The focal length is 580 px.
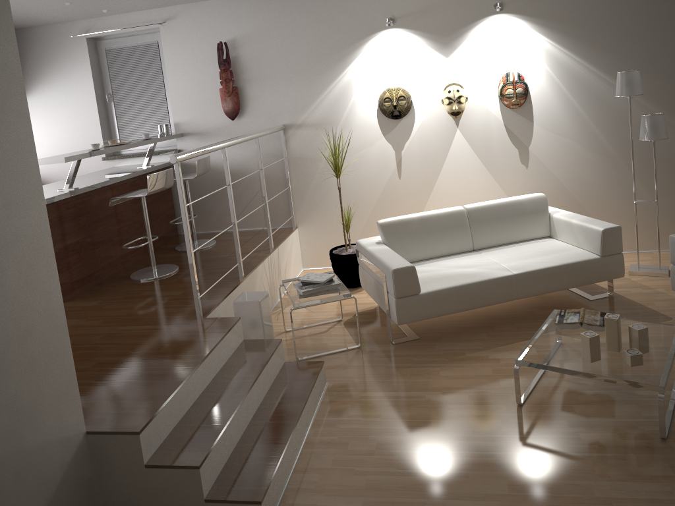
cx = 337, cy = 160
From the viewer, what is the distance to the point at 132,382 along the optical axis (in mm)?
2877

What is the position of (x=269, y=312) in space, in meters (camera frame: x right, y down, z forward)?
(-0.46, 1.03, 3.91)

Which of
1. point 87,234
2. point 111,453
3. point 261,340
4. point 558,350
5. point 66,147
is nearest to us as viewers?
point 111,453

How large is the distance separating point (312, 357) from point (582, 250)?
214 cm

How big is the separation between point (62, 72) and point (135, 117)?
897 millimetres

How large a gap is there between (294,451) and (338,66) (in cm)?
360

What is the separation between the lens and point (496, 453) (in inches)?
107

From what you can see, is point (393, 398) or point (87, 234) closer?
point (393, 398)

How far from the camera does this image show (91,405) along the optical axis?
2.69m

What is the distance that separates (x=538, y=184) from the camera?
5.36m

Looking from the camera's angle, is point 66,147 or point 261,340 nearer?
point 261,340

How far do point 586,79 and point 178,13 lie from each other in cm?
394

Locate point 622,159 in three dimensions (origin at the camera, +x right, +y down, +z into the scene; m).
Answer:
(2.56, -0.01, 5.19)

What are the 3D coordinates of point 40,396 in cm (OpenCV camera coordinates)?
(-115, 92, 224)

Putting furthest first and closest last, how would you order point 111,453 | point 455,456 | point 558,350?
point 558,350 > point 455,456 > point 111,453

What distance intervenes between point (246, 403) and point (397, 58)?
3.50 meters

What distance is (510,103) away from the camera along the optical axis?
5.26 m

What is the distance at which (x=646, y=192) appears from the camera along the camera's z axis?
5.19 m

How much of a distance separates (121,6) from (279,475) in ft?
14.8

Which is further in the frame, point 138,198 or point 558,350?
point 138,198

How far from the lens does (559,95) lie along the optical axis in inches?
205

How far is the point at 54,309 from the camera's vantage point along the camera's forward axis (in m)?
2.35

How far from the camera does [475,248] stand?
4577 millimetres
